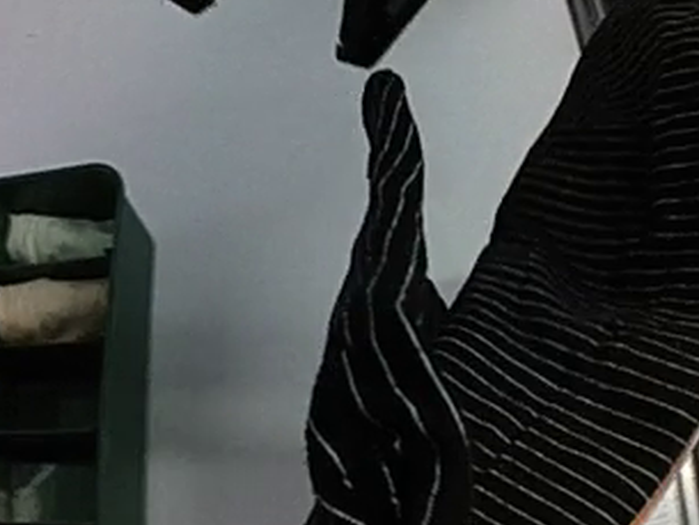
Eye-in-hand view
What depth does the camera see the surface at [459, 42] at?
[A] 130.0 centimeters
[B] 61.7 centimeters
[B] 61.7 centimeters
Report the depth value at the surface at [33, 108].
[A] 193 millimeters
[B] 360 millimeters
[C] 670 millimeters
[C] 670 millimeters
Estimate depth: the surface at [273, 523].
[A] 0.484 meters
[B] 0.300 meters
[A] 0.484 meters
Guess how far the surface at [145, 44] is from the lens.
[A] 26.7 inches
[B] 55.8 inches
[A] 26.7 inches
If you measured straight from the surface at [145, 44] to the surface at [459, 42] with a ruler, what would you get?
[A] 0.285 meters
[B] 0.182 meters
[A] 0.285 meters
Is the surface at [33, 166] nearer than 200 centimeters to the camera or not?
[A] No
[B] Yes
[B] Yes
